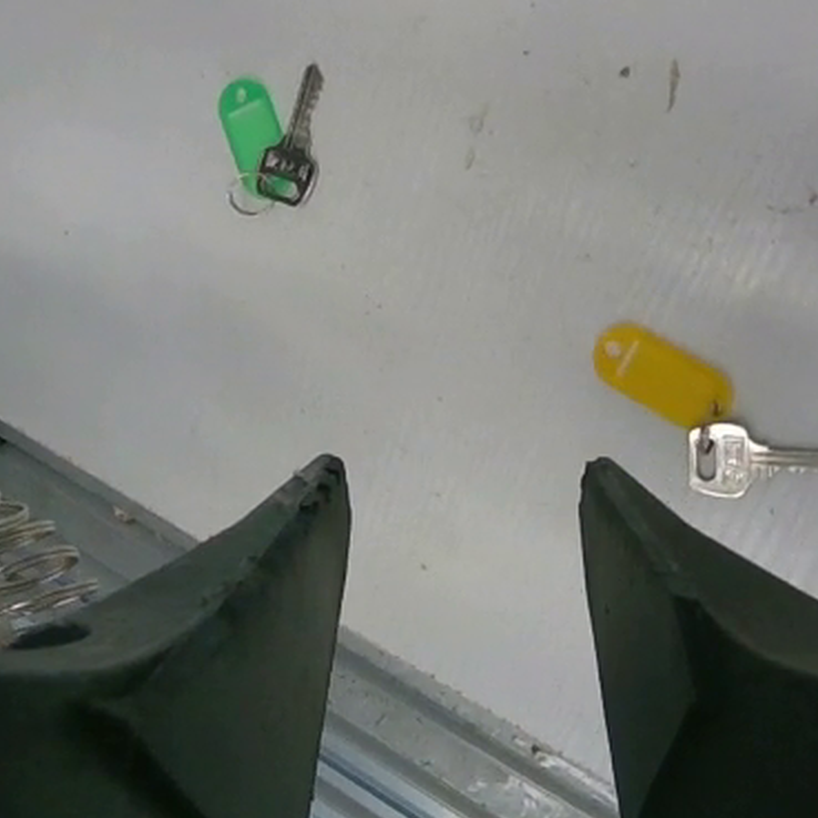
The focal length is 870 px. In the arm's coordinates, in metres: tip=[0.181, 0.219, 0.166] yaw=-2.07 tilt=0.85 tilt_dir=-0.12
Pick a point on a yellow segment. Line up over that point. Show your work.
Yellow segment: pixel (635, 362)
Where the gripper would land: (645, 384)
Gap right in the image: about -0.004 m
Gap up in the image: about 0.007 m
Image right, in the arm's axes = (cos(yaw), sin(yaw)) = (cos(-2.07), sin(-2.07)) = (-0.479, -0.878)
Image up, in the arm's axes = (-sin(yaw), cos(yaw)) = (0.878, -0.479)
Move = gap right * image right + gap up * image up = -0.004 * (-0.479, -0.878) + 0.007 * (0.878, -0.479) = (0.008, 0.000) m
Target = tip + move = (0.181, 0.219) + (0.008, 0.000) = (0.189, 0.219) m
Distance to move = sqrt(0.008^2 + 0.000^2) = 0.008 m
Lined up before moving (within 0.02 m)? 0.008 < 0.02, so yes
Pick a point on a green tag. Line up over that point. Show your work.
Green tag: pixel (244, 107)
Where the gripper would land: (645, 384)
Gap right in the image: about -0.159 m
Gap up in the image: about 0.101 m
Image right, in the arm's axes = (cos(yaw), sin(yaw)) = (cos(-2.07), sin(-2.07)) = (-0.479, -0.878)
Image up, in the arm's axes = (-sin(yaw), cos(yaw)) = (0.878, -0.479)
Move = gap right * image right + gap up * image up = -0.159 * (-0.479, -0.878) + 0.101 * (0.878, -0.479) = (0.165, 0.091) m
Target = tip + move = (0.181, 0.219) + (0.165, 0.091) = (0.346, 0.310) m
Distance to move = sqrt(0.165^2 + 0.091^2) = 0.188 m
Lined up before moving (within 0.02 m)? 0.188 >= 0.02, so no
